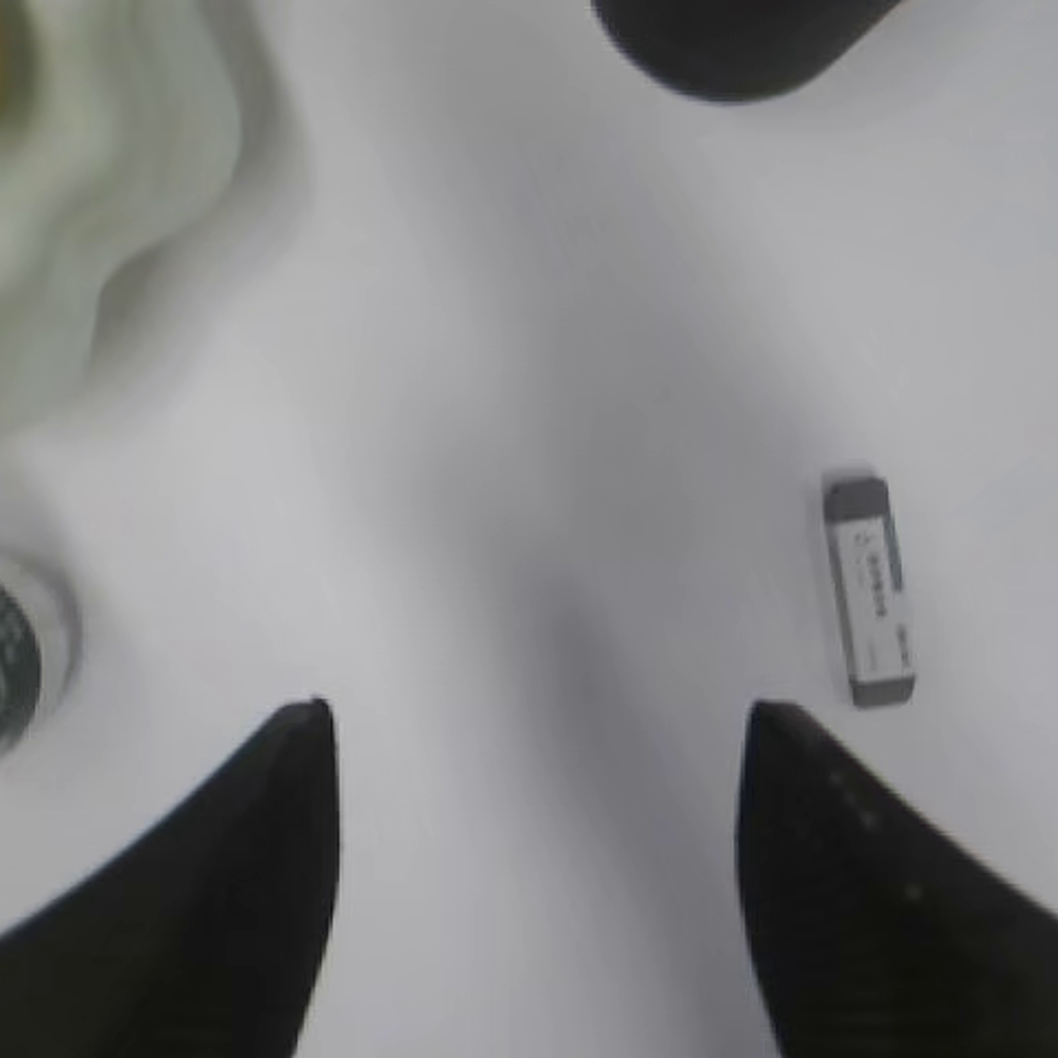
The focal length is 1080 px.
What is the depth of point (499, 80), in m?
0.283
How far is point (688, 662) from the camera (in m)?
0.301
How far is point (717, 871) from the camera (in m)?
0.307
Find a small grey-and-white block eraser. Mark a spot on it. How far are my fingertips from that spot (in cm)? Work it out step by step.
Where the fingertips would meet: at (535, 777), depth: about 12.0 cm
Small grey-and-white block eraser: at (862, 545), depth: about 28.9 cm
Ahead = object depth - fingertip depth = 28.9 - 12.0 = 16.9 cm
Right of the fingertips: about 9.0 cm
Down from the fingertips: about -1.7 cm
Straight-line distance = sqrt(ahead^2 + right^2 + down^2) = sqrt(16.9^2 + 9.0^2 + (-1.7)^2) = 19.2 cm
